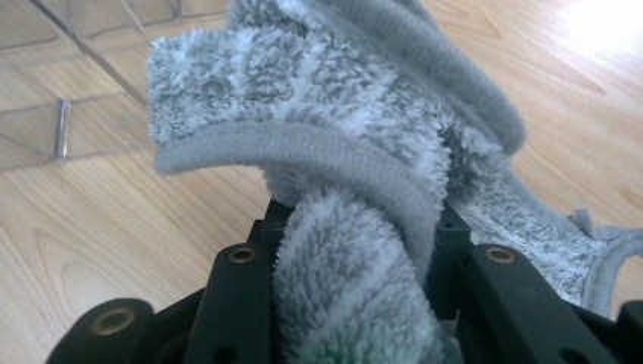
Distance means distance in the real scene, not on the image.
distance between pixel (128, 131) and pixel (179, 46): 15.9 cm.
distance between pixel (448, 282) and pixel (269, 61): 6.5 cm.
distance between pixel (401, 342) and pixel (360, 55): 6.0 cm.
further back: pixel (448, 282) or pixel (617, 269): Pixel (617, 269).
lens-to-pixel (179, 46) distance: 7.7 cm.
